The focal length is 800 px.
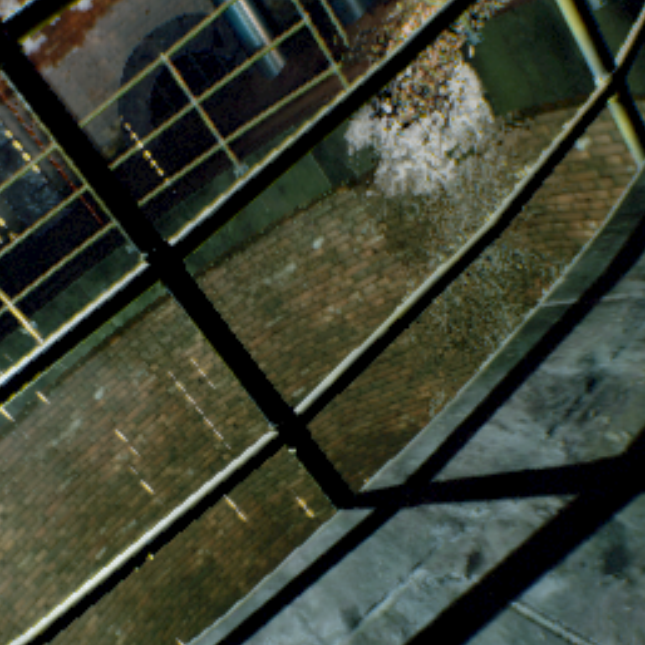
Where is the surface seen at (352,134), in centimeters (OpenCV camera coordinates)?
(22, -168, 769)

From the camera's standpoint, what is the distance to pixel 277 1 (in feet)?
35.5

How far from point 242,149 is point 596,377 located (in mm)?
7624

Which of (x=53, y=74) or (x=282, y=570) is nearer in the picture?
(x=282, y=570)

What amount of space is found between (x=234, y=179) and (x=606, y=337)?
6.83m

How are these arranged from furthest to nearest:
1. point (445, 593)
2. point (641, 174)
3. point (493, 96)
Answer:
point (493, 96) > point (641, 174) > point (445, 593)

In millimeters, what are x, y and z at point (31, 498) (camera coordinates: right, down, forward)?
(-3303, 1993, 8575)

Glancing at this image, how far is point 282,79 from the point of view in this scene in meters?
10.6

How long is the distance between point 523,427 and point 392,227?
22.6ft

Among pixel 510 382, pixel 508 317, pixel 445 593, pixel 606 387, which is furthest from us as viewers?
pixel 508 317

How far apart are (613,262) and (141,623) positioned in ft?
28.1

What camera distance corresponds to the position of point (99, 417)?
29.7ft

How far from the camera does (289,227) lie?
879cm

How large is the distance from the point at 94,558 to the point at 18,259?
465 cm

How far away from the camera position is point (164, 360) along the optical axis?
9309 mm

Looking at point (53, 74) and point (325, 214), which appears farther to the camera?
point (53, 74)

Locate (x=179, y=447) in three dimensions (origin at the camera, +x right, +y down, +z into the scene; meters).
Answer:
(-1.77, 1.55, 9.53)

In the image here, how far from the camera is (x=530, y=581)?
1.34 meters

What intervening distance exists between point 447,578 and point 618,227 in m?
1.19

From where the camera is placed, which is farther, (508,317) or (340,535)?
(508,317)

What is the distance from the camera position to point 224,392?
375 inches

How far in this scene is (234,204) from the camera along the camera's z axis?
169 centimetres

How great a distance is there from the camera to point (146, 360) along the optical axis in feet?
30.4
